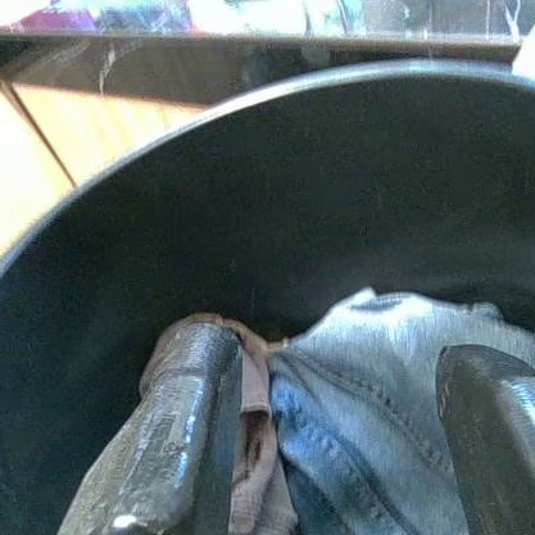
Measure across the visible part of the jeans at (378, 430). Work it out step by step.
Actual span ≈ 18.3 cm
Opposite edges: (302, 527), (479, 304)
Span in pixels = √((479 - 302)² + (527 - 304)²) = 285 px
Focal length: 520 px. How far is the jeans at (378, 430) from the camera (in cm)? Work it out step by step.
Depth = focal length · actual span / span in pixels = 520 · 18.3 / 285 = 33.4 cm
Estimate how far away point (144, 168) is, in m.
0.345
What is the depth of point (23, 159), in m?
1.143
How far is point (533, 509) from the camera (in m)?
0.062
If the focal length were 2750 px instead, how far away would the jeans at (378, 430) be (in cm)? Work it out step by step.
Depth = focal length · actual span / span in pixels = 2750 · 18.3 / 285 = 176.6 cm
